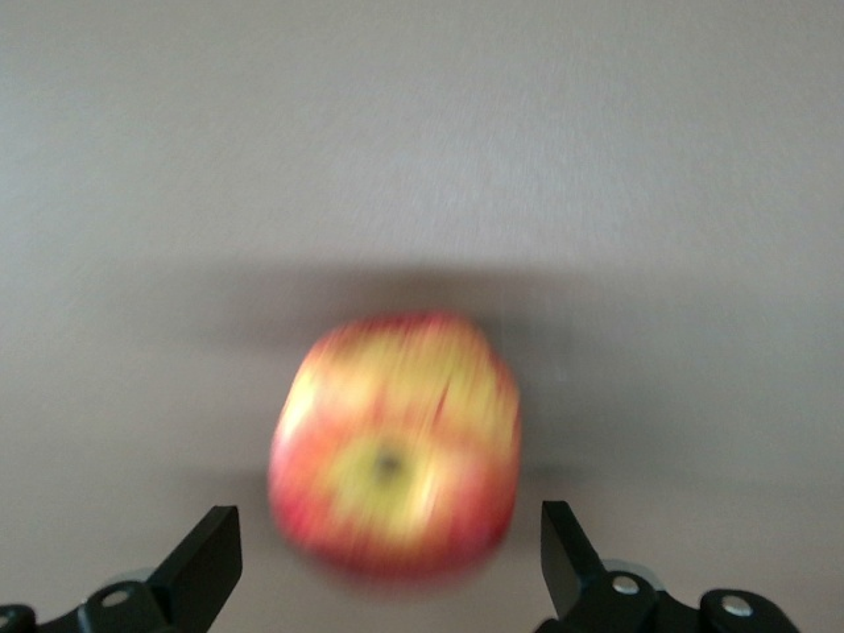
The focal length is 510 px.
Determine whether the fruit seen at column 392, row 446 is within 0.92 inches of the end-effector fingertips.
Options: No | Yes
No
